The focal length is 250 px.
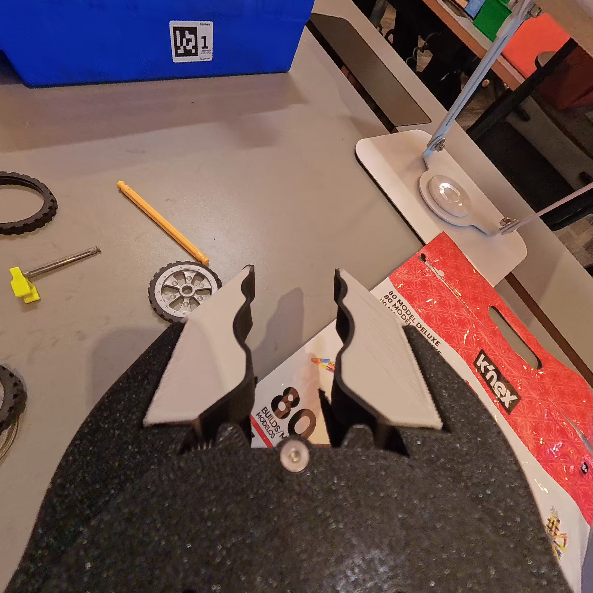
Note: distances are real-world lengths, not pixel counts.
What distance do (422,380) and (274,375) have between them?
111mm

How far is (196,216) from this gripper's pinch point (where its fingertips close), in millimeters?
103

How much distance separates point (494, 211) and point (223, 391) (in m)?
0.415

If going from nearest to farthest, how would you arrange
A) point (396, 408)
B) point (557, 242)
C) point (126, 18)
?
point (396, 408), point (126, 18), point (557, 242)

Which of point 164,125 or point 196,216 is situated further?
point 164,125

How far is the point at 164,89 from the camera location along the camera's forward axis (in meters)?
0.238

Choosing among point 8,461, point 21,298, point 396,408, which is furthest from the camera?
point 21,298

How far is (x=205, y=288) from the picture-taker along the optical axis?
172 millimetres

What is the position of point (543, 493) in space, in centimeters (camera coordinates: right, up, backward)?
(19.1, -15.2, -19.2)

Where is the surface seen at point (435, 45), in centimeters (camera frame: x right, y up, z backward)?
(72.3, 130.8, -129.8)

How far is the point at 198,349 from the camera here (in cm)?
8.1

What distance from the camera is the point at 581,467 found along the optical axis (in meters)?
0.213

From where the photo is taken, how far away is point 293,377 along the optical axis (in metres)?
0.169

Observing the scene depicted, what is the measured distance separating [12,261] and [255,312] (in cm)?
14.5

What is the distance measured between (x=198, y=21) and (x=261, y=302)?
25.1 cm

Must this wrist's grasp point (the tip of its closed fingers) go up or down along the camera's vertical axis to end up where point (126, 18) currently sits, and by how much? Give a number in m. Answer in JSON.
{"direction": "up", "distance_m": 0.197}

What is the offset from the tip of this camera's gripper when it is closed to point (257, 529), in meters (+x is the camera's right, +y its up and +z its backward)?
(-0.007, -0.054, 0.111)

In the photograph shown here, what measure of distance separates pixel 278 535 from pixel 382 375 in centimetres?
4.6

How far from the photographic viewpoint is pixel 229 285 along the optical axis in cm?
11.5

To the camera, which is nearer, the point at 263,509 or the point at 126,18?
the point at 263,509

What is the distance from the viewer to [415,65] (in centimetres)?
177.6

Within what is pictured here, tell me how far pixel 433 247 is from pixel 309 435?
0.223 metres

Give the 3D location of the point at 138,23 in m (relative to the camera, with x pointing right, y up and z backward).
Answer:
(-0.124, 0.215, -0.196)

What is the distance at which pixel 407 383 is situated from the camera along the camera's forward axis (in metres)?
0.071

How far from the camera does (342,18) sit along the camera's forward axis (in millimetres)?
435

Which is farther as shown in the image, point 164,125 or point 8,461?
point 164,125

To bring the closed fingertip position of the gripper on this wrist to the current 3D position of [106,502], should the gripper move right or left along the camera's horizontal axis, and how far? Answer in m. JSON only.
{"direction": "left", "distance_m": 0.037}
